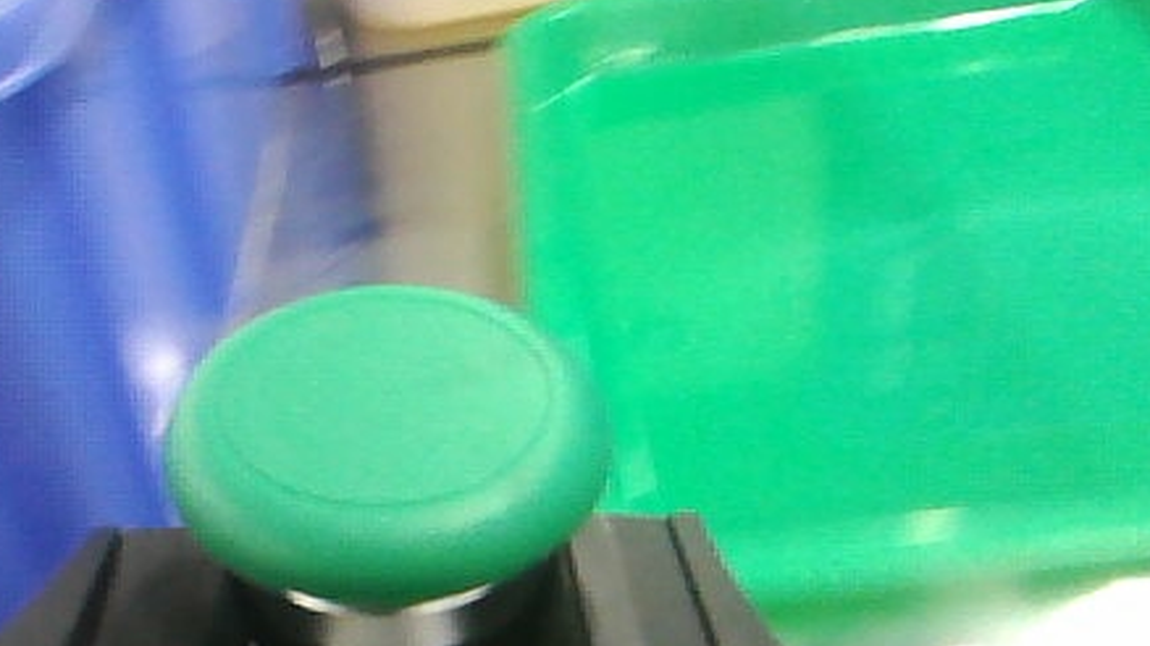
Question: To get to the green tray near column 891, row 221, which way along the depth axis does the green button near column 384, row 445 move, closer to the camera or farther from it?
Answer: farther

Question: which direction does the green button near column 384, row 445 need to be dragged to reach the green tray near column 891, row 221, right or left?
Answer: right

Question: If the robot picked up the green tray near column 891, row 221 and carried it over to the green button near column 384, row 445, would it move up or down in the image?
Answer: down

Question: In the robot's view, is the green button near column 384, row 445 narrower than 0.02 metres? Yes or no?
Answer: no

